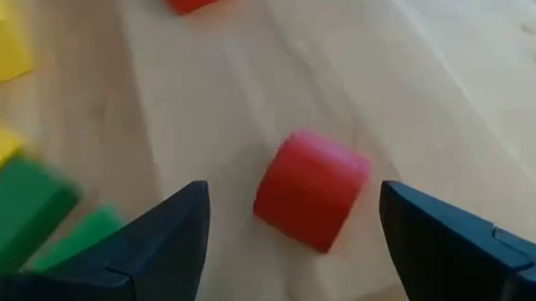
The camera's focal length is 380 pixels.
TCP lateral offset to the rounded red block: Right by 5 mm.
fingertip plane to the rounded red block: 12 mm.
